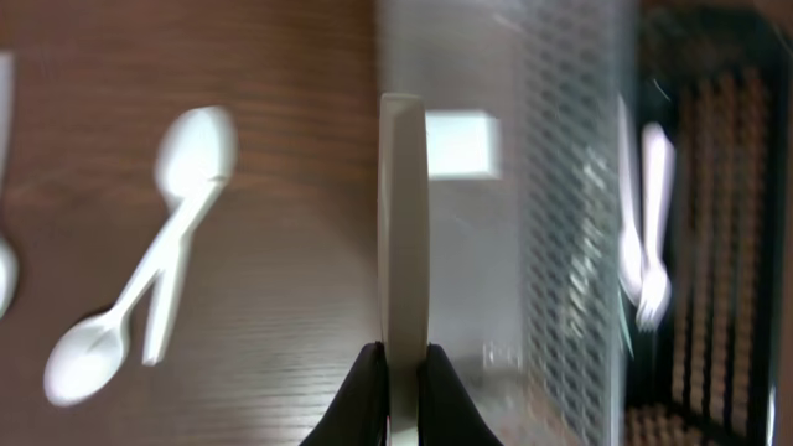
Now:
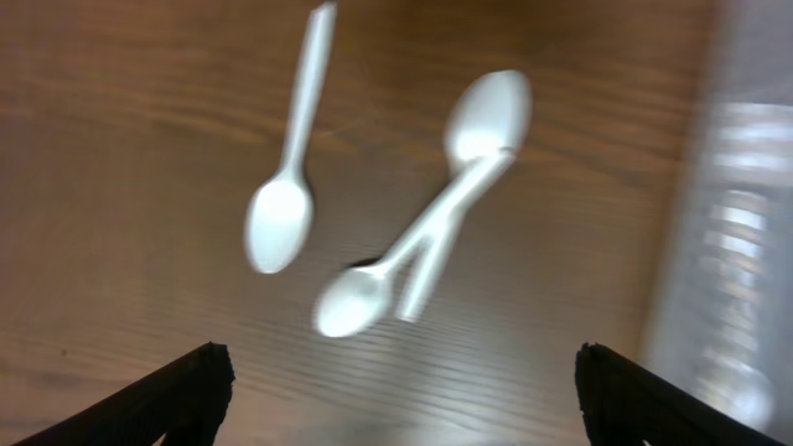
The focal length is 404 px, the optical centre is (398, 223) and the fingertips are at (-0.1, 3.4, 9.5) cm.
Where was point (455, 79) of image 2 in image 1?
[155, 119]
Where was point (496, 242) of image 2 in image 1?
[230, 263]
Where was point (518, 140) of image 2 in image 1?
[229, 168]
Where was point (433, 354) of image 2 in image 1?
[192, 390]
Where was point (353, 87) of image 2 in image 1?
[46, 138]
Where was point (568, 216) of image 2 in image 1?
[291, 229]
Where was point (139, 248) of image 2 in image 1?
out of view
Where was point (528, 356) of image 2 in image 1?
[291, 367]
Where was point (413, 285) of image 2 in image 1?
[152, 323]
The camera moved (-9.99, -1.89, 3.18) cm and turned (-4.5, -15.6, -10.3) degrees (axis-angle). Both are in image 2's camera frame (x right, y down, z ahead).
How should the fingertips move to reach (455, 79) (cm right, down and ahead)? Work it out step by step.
In image 1: (155, 119)
Lens distortion: small
Corrected for the turn = (155, 119) rotated by (4.5, 15.6, 10.3) degrees = (304, 68)
Parallax in x = 304 − 455 = -151 px
Pixels from centre = 304 − 398 = -94 px
Depth = (focal length × move right − pixels from centre × move ahead) / parallax = (404 × (-9.99) − (-94) × 3.18) / (-151) = (-4035.96 − (-298.92)) / (-151) = -3737.04 / (-151) = 24.7 cm
Right of the camera = (x − centre x) × depth / focal length = (455 − 398) × 24.7 / 404 = 3.5 cm
Down from the camera = (y − centre y) × depth / focal length = (79 − 223) × 24.7 / 404 = -8.8 cm
Offset = (right, down, depth) − fingertips = (3.5, -8.8, 24.7) − (-0.1, 3.4, 9.5) = (3.6, -12.2, 15.2) cm
Would closing now pinch that exact spot? no
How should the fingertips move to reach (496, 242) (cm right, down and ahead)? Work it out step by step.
In image 1: (230, 263)
Lens distortion: small
Corrected for the turn = (230, 263) rotated by (4.5, 15.6, 10.3) degrees = (347, 210)
Parallax in x = 347 − 496 = -149 px
Pixels from centre = 347 − 398 = -51 px
Depth = (focal length × move right − pixels from centre × move ahead) / parallax = (404 × (-9.99) − (-51) × 3.18) / (-149) = (-4035.96 − (-162.18)) / (-149) = -3873.78 / (-149) = 26.0 cm
Right of the camera = (x − centre x) × depth / focal length = (496 − 398) × 26.0 / 404 = 6.3 cm
Down from the camera = (y − centre y) × depth / focal length = (242 − 223) × 26.0 / 404 = 1.2 cm
Offset = (right, down, depth) − fingertips = (6.3, 1.2, 26.0) − (-0.1, 3.4, 9.5) = (6.4, -2.2, 16.5) cm
Would closing now pinch that exact spot? no
